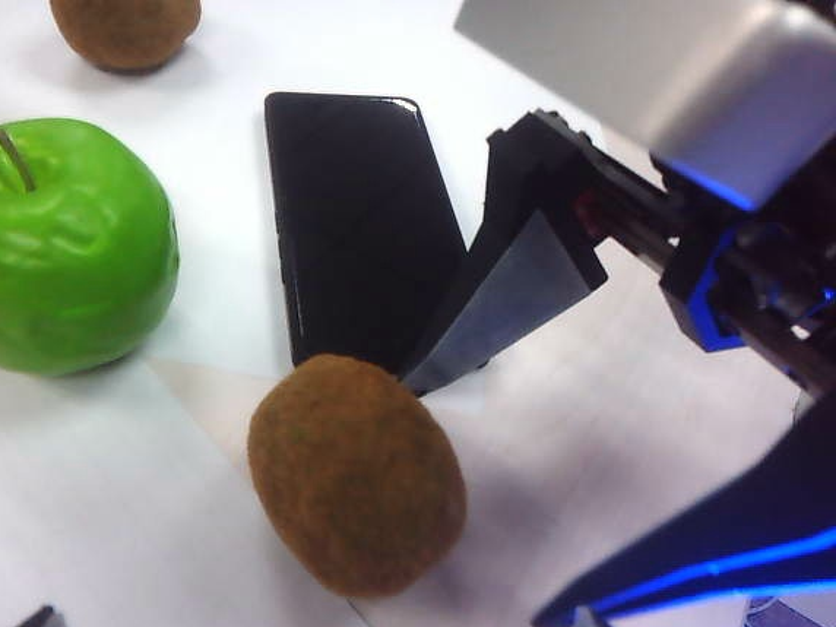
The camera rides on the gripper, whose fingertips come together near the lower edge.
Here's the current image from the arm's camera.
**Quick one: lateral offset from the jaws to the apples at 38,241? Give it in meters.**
0.085 meters left.

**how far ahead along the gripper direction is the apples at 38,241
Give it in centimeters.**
~10.8 centimeters.

